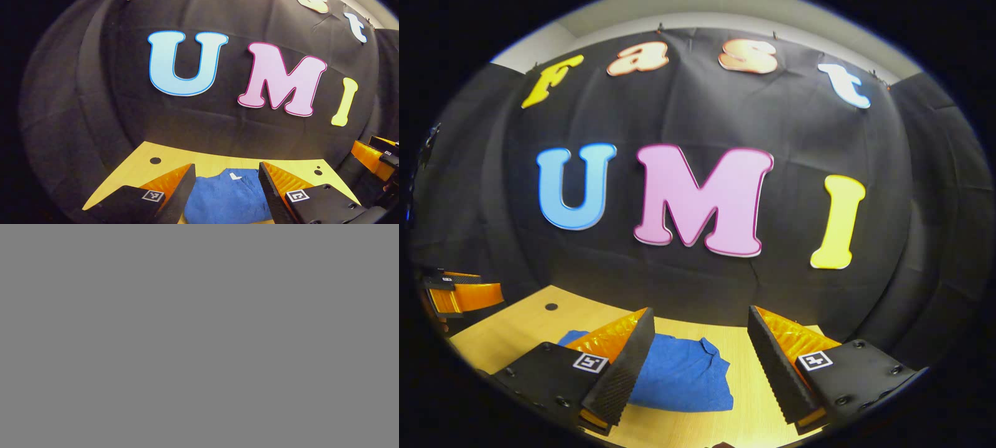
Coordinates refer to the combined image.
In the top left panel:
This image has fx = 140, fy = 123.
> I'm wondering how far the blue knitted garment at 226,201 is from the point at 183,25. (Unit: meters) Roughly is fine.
approximately 0.81 meters
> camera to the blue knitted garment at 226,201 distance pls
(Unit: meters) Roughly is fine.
approximately 0.43 meters
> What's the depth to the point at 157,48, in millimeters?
approximately 493 millimeters
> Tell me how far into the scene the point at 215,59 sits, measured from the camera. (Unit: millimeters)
approximately 488 millimeters
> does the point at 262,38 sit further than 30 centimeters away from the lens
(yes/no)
yes
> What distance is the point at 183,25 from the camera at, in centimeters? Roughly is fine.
approximately 45 centimeters
